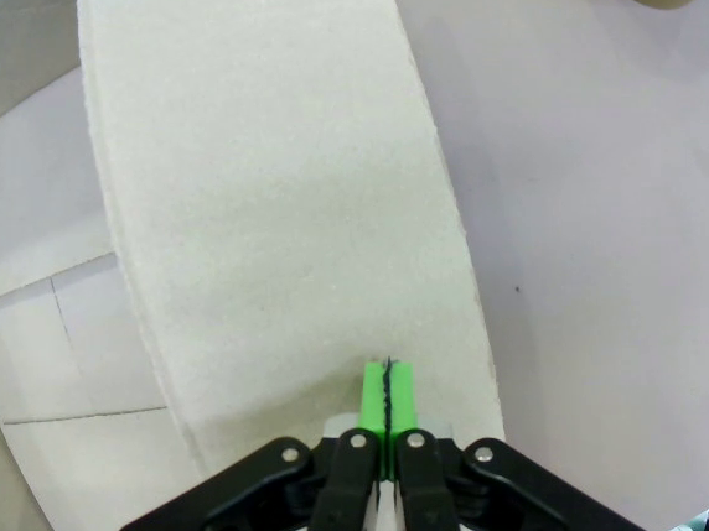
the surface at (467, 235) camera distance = 8.9in
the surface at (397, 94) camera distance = 5.2in
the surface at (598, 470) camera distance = 9.3in
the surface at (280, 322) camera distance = 5.4in
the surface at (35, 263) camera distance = 9.3in
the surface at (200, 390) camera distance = 5.4in
